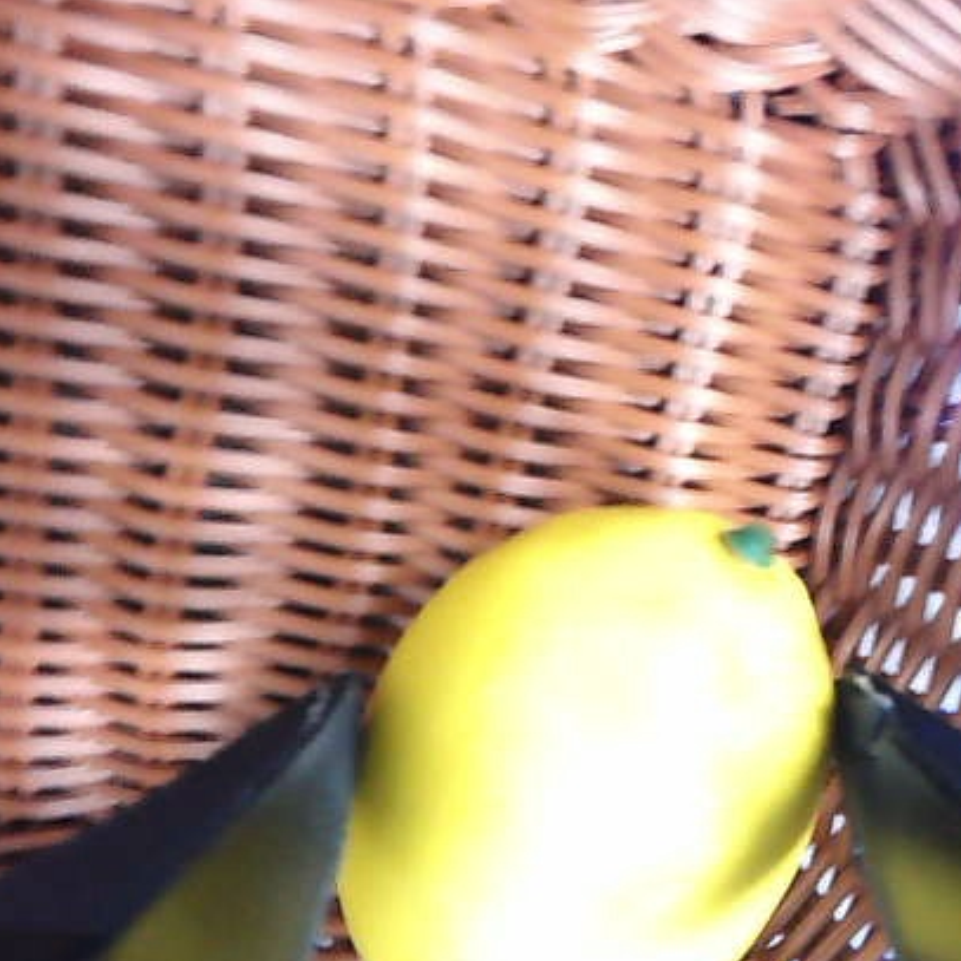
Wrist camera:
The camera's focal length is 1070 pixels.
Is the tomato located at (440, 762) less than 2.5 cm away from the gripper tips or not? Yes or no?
Not found.

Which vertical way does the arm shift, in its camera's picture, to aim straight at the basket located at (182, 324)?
Up.

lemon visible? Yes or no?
Yes.

